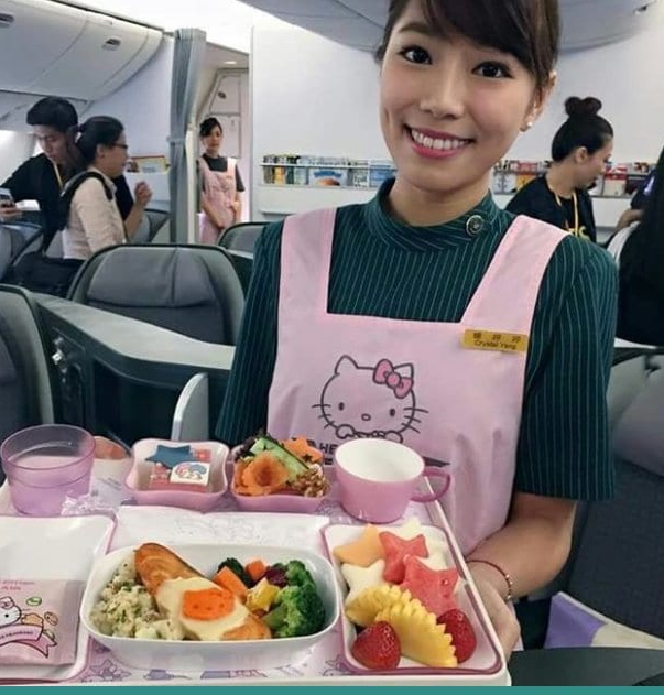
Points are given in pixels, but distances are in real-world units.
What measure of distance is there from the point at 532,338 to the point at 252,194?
677cm

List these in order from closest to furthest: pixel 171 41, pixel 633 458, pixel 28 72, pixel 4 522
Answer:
pixel 4 522, pixel 633 458, pixel 28 72, pixel 171 41

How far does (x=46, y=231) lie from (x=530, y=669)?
2.95m

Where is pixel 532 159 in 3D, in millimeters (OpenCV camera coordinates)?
(1679, -1578, 6473)

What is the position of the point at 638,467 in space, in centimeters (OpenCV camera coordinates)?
(54, 21, 137)

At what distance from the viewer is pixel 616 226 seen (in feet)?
20.1

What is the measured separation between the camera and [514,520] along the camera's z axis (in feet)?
2.92

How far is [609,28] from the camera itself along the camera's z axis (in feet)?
17.4

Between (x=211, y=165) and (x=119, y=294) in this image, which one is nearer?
(x=119, y=294)

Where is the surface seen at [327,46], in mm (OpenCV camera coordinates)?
(-39, -2671, 6849)

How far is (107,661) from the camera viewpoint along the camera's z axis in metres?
0.57

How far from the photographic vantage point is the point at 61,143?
3.50 m

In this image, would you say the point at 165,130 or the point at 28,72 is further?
the point at 165,130

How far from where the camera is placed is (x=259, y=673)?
1.82ft

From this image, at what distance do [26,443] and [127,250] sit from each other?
1.90 metres

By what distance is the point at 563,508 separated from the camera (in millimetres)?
866

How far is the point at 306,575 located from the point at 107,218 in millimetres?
2808

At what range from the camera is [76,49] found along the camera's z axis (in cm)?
584

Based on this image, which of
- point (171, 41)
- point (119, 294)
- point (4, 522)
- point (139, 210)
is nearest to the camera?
point (4, 522)

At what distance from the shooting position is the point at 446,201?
2.94ft

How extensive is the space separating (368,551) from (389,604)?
0.30ft

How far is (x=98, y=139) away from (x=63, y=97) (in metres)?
3.79

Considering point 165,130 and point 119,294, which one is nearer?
point 119,294
